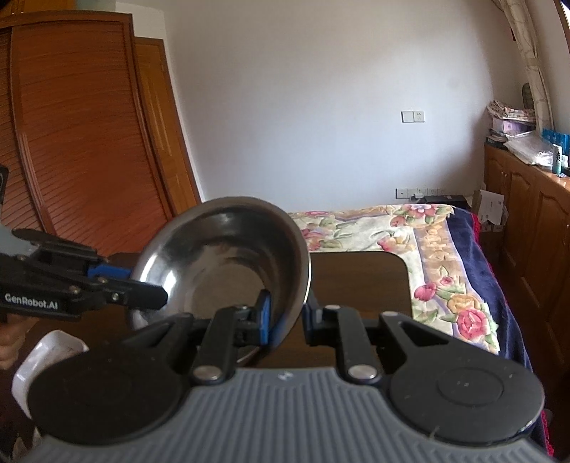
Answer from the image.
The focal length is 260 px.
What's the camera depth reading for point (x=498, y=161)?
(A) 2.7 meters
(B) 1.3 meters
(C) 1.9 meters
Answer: (B) 1.3 meters
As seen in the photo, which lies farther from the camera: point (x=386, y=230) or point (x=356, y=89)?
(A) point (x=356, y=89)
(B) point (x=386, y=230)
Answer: (A) point (x=356, y=89)
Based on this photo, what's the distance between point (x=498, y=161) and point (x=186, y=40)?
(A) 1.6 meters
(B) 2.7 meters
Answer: (B) 2.7 meters
